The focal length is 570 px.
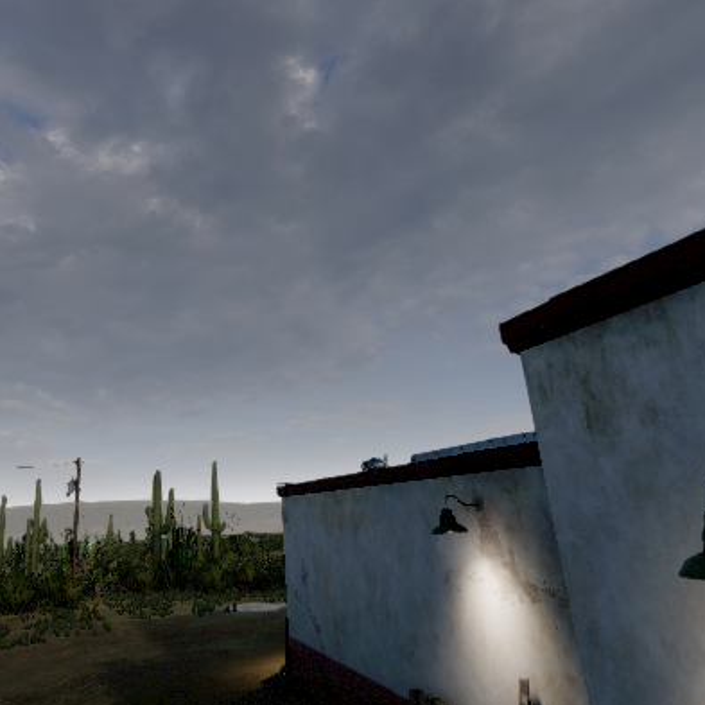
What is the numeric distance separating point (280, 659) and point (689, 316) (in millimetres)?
15327

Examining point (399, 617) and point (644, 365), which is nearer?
point (644, 365)

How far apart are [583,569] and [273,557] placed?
5233 centimetres

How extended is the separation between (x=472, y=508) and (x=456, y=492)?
1.23 feet

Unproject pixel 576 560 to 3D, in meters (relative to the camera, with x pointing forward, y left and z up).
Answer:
(4.38, -1.54, -1.45)

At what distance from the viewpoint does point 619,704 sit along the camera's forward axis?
4.08m

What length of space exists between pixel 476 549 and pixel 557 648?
4.85 feet

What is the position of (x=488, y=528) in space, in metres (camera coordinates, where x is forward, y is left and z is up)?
(7.71, -1.66, -2.20)

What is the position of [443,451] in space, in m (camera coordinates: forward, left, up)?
(13.91, -2.01, -2.26)

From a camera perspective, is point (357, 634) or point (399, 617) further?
point (357, 634)

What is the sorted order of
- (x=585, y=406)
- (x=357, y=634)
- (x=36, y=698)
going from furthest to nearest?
(x=36, y=698), (x=357, y=634), (x=585, y=406)

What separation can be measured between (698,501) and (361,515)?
25.5 feet

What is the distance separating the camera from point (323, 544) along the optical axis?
40.6ft

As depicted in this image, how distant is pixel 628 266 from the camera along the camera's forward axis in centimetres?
389

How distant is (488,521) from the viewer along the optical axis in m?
7.71

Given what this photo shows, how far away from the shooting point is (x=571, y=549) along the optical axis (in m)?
4.42

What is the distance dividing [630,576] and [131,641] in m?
21.9

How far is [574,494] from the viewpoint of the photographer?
439cm

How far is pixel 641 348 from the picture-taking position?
3.92 m

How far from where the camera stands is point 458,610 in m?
8.26

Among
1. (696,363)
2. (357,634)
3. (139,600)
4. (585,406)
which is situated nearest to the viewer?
(696,363)

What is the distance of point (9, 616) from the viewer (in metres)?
28.6

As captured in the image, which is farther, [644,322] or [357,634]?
[357,634]
